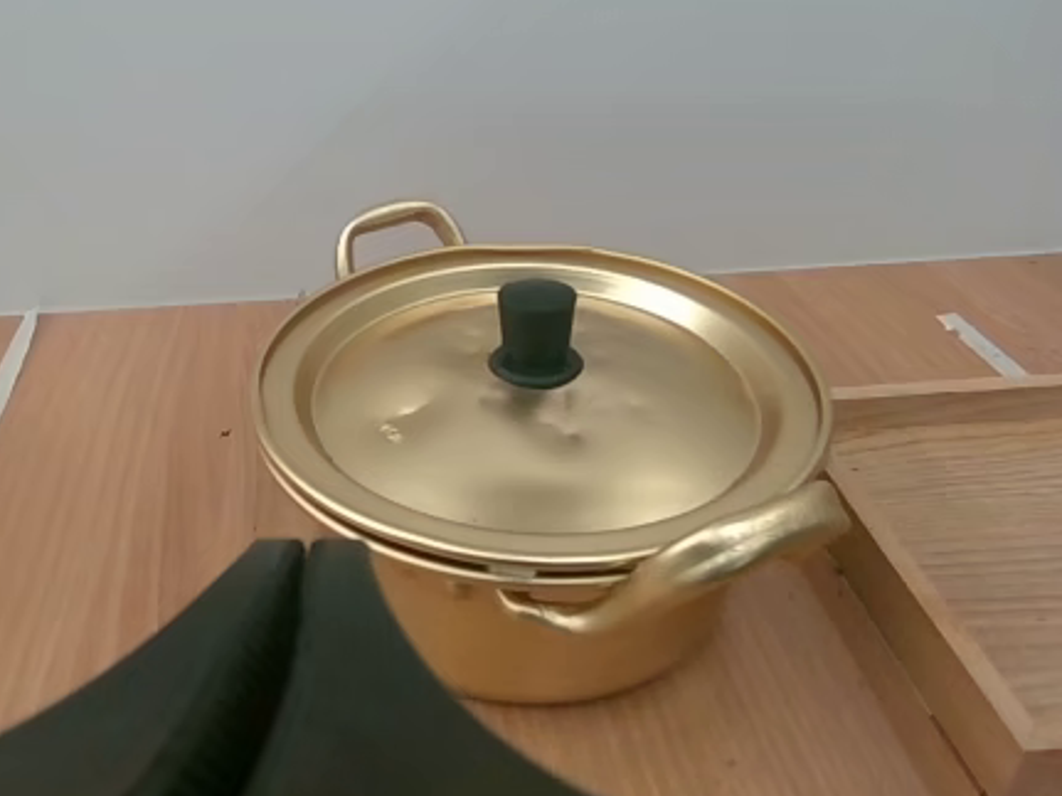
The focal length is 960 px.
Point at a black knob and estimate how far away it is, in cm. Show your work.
Pixel: (535, 333)
Edges: (535, 279), (535, 388)
Span in pixels = 388 − 279 = 109 px
True span ≈ 3.2 cm
Distance from the camera = focal length × true span ÷ span in pixels = 960 × 3.2 ÷ 109 = 28.2 cm
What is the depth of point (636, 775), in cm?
25.3
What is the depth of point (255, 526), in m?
0.343
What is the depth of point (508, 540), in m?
0.227
